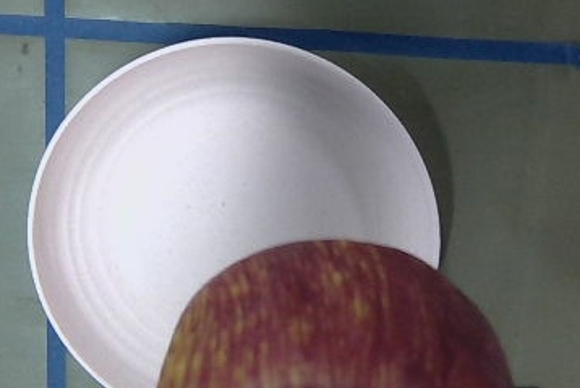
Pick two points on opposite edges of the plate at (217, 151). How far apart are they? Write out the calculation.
True size ≈ 19.2 cm
Edges: (34, 274), (392, 115)
Size in the image = √((392 - 34)² + (274 - 115)²) = 392 px
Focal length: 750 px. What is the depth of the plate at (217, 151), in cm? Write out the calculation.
Depth = focal length × true size / size in the image = 750 × 19.2 / 392 = 36.7 cm
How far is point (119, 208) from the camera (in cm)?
38.6
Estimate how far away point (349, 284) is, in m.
0.133
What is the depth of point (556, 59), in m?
0.366
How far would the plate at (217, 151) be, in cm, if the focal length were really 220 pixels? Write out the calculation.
Depth = focal length × true size / size in the image = 220 × 19.2 / 392 = 10.8 cm
